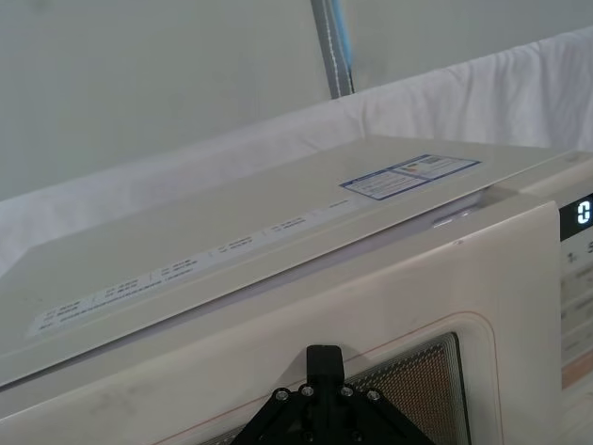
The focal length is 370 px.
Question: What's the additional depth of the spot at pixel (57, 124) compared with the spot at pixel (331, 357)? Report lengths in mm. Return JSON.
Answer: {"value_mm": 489}

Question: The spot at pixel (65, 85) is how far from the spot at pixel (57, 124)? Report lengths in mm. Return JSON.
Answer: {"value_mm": 70}

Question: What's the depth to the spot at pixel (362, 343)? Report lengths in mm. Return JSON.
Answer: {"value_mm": 183}

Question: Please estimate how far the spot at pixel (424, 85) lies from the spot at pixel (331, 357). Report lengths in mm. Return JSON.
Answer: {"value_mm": 544}

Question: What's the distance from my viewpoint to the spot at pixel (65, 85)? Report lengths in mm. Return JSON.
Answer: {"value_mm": 648}

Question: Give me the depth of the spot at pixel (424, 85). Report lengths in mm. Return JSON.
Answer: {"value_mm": 593}

